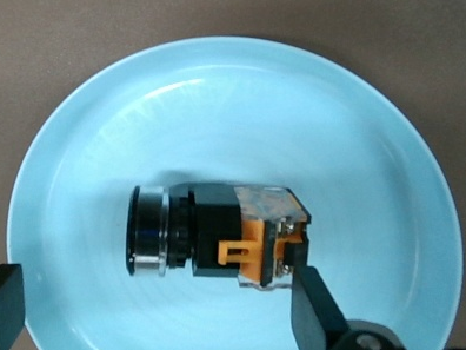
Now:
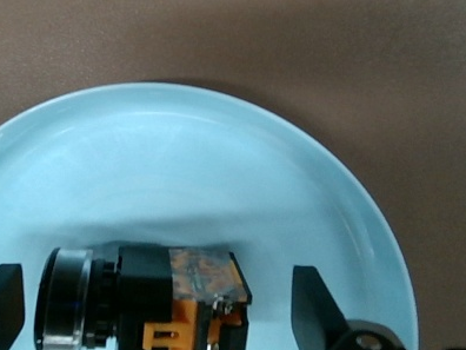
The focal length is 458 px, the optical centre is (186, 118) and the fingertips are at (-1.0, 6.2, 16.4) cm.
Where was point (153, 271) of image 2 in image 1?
[222, 200]
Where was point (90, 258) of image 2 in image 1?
[167, 192]
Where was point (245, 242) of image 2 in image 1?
[301, 179]
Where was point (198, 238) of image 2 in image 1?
[258, 176]
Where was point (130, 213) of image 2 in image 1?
[197, 156]
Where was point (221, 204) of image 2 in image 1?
[279, 145]
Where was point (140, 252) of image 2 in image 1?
[209, 187]
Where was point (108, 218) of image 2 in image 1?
[179, 162]
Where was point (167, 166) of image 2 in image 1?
[230, 113]
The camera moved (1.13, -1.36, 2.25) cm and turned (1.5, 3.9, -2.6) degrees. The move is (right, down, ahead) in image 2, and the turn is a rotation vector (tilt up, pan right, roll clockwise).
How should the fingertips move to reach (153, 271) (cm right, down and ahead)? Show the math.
Same point in image 1: (222, 200)
Lens distortion: small
Corrected for the turn = (222, 200) rotated by (-1.5, -3.9, 2.6) degrees = (187, 213)
Disparity in y = 213 − 271 = -58 px
Pixels from centre = 213 − 118 = 95 px
Depth = (focal length × move down − pixels from centre × move ahead) ÷ disparity = (458 × (-1.36) − 95 × 2.25) ÷ (-58) = (-622.88 − 213.75) ÷ (-58) = -836.63 ÷ (-58) = 14.4 cm
Right of the camera = (x − centre x) × depth ÷ focal length = (153 − 186) × 14.4 ÷ 458 = -1.0 cm
Down from the camera = (y − centre y) × depth ÷ focal length = (271 − 118) × 14.4 ÷ 458 = 4.8 cm
Offset = (right, down, depth) − fingertips = (-1.0, 4.8, 14.4) − (-1.0, 6.2, 16.4) = (0.0, -1.4, -2.0) cm
Between the fingers? maybe
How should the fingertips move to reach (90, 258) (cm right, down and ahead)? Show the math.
Same point in image 1: (167, 192)
Lens distortion: small
Corrected for the turn = (167, 192) rotated by (-1.5, -3.9, 2.6) degrees = (132, 203)
Disparity in y = 203 − 258 = -55 px
Pixels from centre = 203 − 118 = 85 px
Depth = (focal length × move down − pixels from centre × move ahead) ÷ disparity = (458 × (-1.36) − 85 × 2.25) ÷ (-55) = (-622.88 − 191.25) ÷ (-55) = -814.13 ÷ (-55) = 14.8 cm
Right of the camera = (x − centre x) × depth ÷ focal length = (90 − 186) × 14.8 ÷ 458 = -3.1 cm
Down from the camera = (y − centre y) × depth ÷ focal length = (258 − 118) × 14.8 ÷ 458 = 4.5 cm
Offset = (right, down, depth) − fingertips = (-3.1, 4.5, 14.8) − (-1.0, 6.2, 16.4) = (-2.1, -1.7, -1.6) cm
Between the fingers? no
